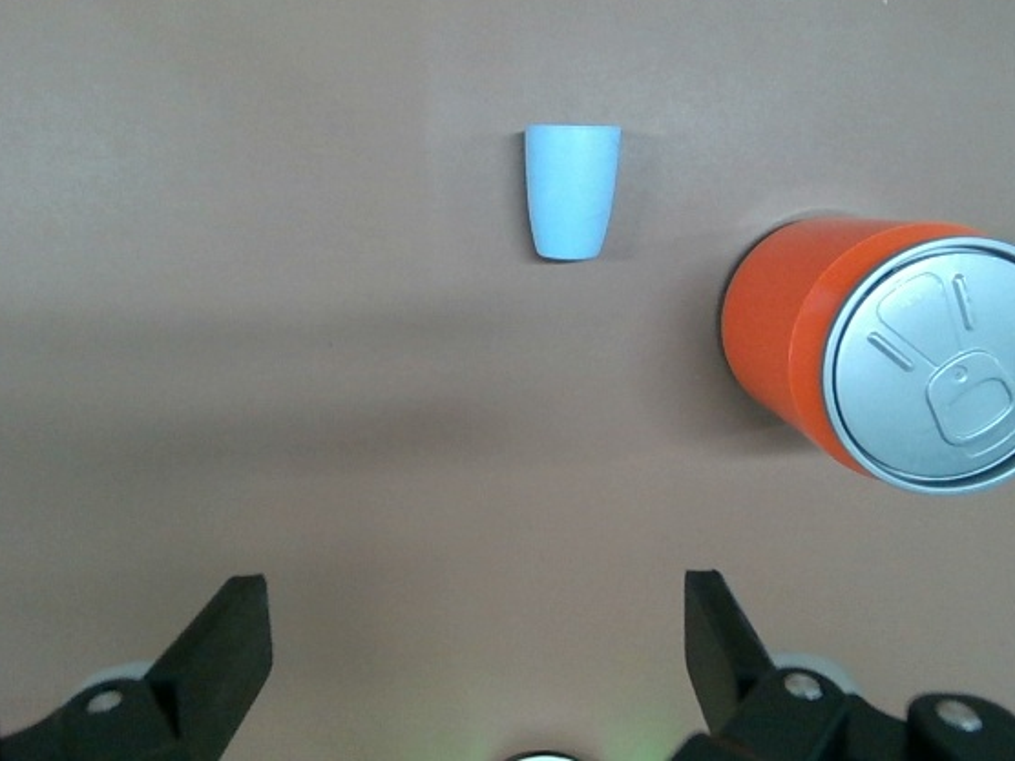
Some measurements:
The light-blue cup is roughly 6.8 centimeters across.
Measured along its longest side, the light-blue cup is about 10.5 centimeters.
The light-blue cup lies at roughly 54.4 centimeters from the camera.
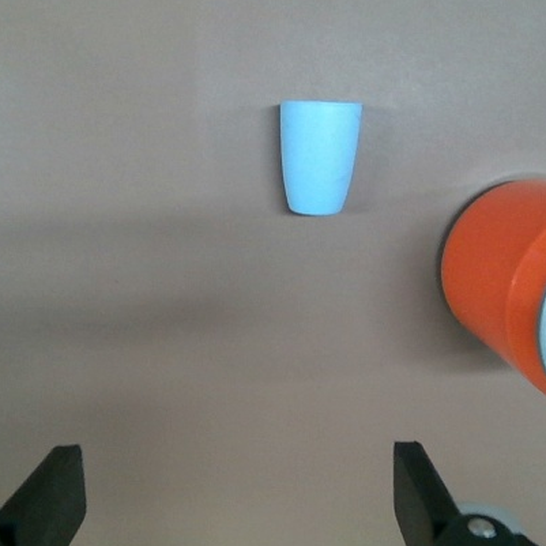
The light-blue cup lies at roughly 47.4 centimeters from the camera.
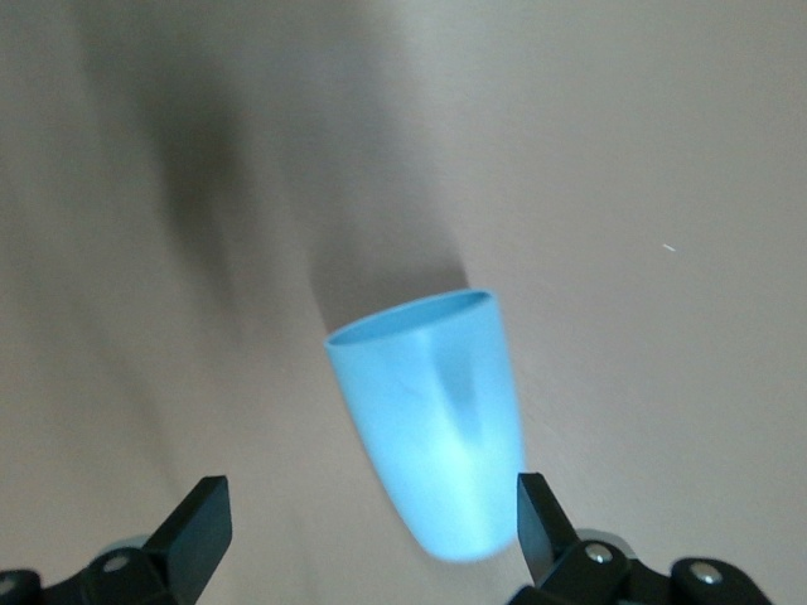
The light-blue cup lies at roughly 19.9 centimeters from the camera.
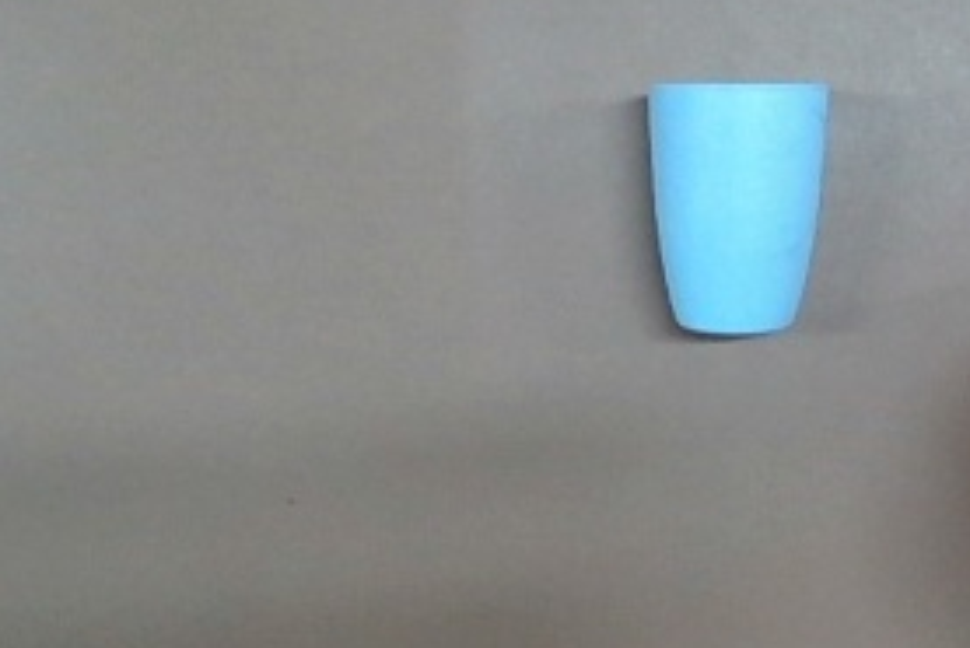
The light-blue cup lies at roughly 55.7 centimeters from the camera.
